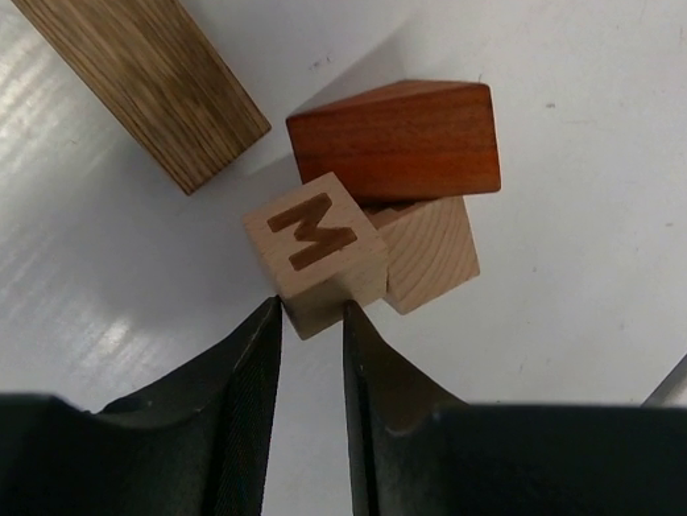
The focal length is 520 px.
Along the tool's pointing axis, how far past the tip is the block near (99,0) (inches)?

1.4 in

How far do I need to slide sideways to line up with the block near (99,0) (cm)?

4.7 cm to the left

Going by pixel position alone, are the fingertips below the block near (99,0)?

yep

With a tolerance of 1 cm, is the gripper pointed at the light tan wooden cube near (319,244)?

nope

